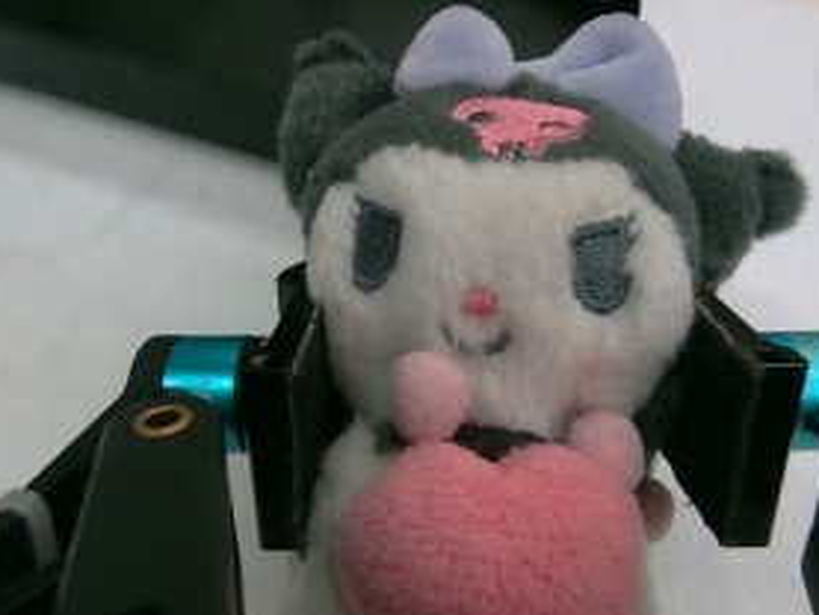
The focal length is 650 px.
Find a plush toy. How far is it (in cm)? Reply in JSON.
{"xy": [524, 220], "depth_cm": 6.5}
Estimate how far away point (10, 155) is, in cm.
20.3
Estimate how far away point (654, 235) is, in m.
0.067
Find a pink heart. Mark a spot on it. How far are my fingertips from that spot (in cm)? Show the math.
Where the fingertips would meet: at (473, 317), depth ≈ 11.2 cm
Pink heart: at (489, 548), depth ≈ 5.1 cm
Forward = object depth − fingertip depth = 5.1 − 11.2 = -6.1 cm
Right of the fingertips ≈ -0.4 cm
Down from the fingertips ≈ 1.5 cm
Straight-line distance = √(forward² + right² + down²) = √((-6.1)² + (-0.4)² + 1.5²) = 6.3 cm
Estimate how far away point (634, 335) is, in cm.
6.5
